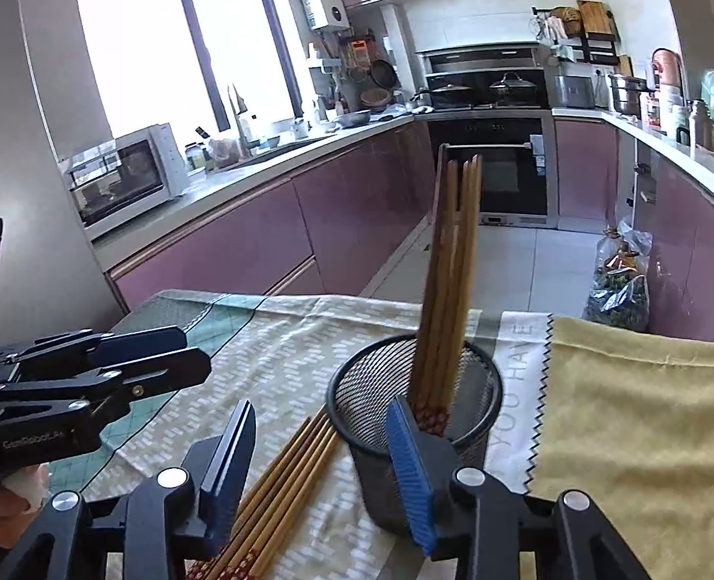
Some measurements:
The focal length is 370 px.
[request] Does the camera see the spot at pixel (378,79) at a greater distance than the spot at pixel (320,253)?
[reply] yes
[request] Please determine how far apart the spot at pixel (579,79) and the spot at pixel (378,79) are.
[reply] 1.49 m
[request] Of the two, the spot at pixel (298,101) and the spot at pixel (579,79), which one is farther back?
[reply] the spot at pixel (298,101)
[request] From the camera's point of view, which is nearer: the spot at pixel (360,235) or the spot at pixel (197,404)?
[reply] the spot at pixel (197,404)
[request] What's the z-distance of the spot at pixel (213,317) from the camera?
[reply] 0.48 m
